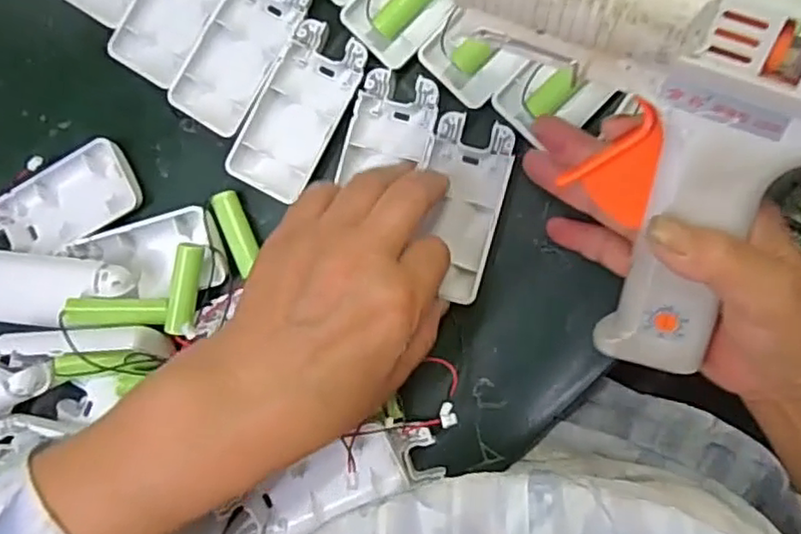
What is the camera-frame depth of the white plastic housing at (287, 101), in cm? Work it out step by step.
Opposite edges: (351, 39), (269, 197)
Real size parallel to the image plane: about 9.7 cm
Size in the image = sqrt((351 - 269)^2 + (197 - 39)^2) = 178 px
Focal length: about 650 px
Depth = focal length * real size / size in the image = 650 * 9.7 / 178 = 35.4 cm
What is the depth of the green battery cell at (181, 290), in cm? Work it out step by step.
Opposite edges: (192, 244), (176, 337)
Real size parallel to the image plane: about 5.2 cm
Size in the image = sqrt((192 - 176)^2 + (337 - 244)^2) = 94 px
Depth = focal length * real size / size in the image = 650 * 5.2 / 94 = 36.0 cm
